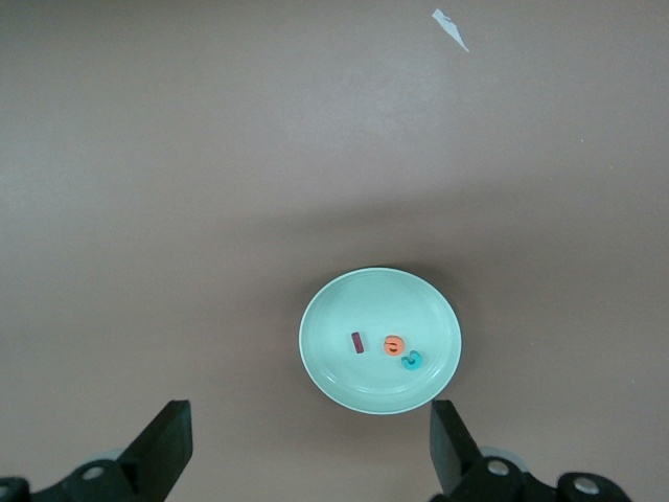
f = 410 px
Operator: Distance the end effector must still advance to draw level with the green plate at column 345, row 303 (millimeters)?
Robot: Looks like 343 millimeters.
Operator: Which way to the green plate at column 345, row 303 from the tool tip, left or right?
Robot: That's right.
